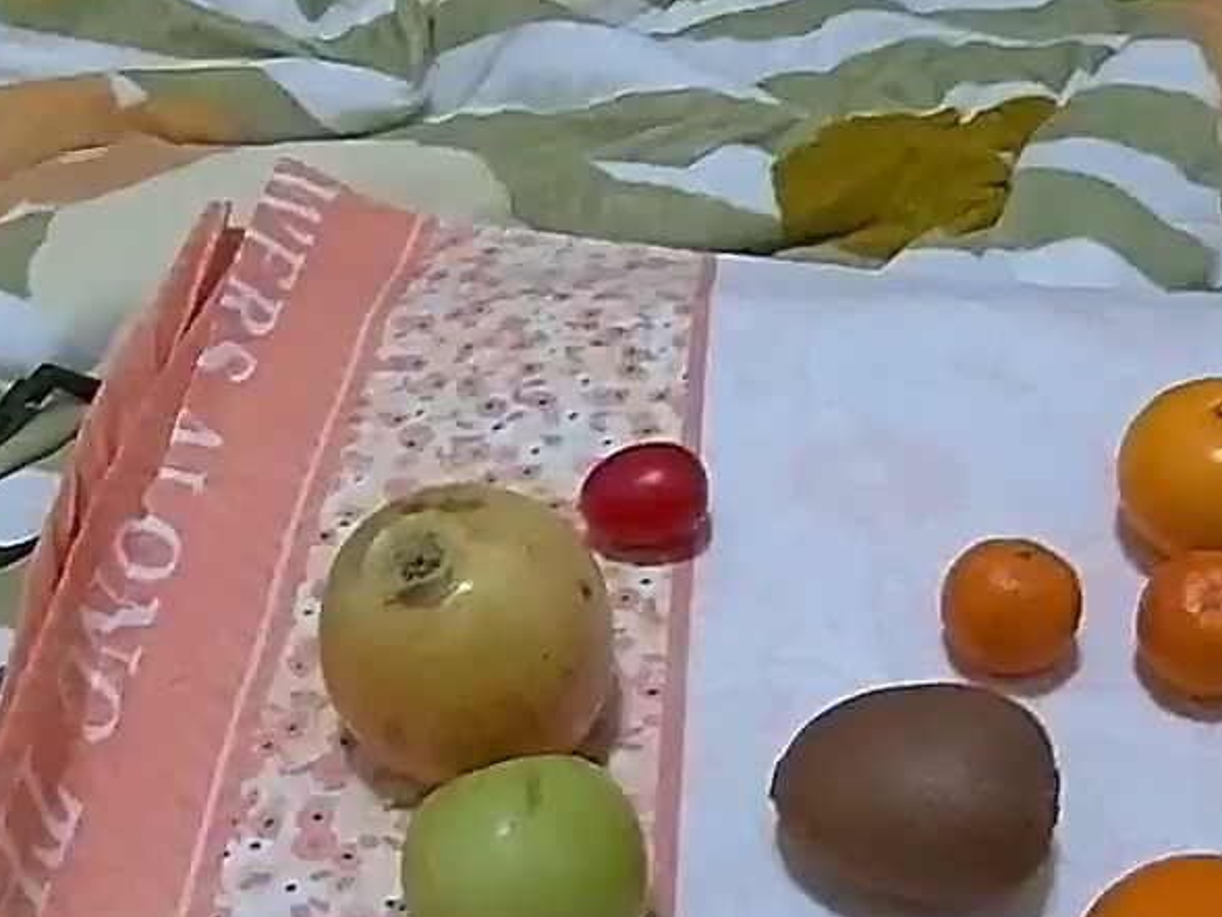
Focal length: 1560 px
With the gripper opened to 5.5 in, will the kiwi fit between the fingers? Yes
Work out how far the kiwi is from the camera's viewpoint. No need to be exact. Depth: 13 in.
